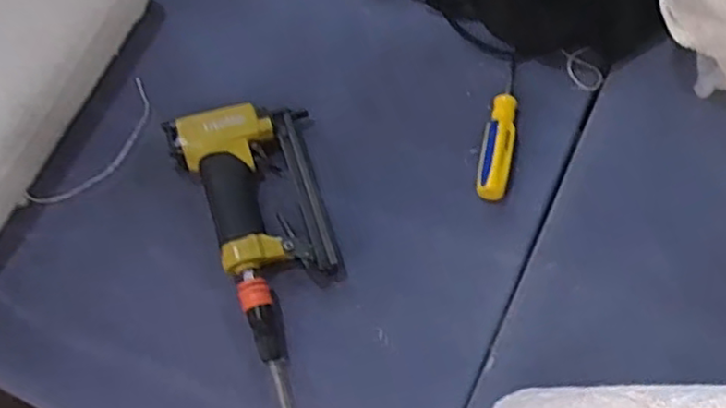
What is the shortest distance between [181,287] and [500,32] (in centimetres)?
44.6

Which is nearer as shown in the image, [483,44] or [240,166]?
[240,166]

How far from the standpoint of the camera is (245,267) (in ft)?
2.116

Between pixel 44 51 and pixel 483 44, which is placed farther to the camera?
pixel 483 44

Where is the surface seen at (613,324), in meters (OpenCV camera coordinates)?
(0.244, 0.117, 0.661)

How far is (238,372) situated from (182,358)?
5.5 centimetres

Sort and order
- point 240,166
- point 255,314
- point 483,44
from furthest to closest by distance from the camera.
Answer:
point 483,44 > point 240,166 > point 255,314

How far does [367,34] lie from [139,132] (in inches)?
11.16

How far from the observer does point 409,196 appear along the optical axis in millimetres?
709

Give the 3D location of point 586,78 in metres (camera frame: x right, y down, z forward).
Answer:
(0.247, -0.139, 0.751)

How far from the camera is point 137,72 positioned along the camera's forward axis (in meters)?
0.783

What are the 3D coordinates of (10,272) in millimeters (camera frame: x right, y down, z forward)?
(-351, 68, 675)

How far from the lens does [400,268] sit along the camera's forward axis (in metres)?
0.684

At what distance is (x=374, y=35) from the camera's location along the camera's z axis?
79.4 centimetres

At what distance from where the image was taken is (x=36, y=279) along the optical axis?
0.673 meters

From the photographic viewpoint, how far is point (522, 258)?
0.672 metres

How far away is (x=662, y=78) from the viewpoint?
0.734 meters

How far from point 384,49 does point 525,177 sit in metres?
0.226

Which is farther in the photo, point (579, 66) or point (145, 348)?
point (579, 66)

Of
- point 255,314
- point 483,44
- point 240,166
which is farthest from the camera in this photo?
point 483,44

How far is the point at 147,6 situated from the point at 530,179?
19.40 inches

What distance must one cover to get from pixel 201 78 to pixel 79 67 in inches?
5.12

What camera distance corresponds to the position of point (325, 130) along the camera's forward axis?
742 mm
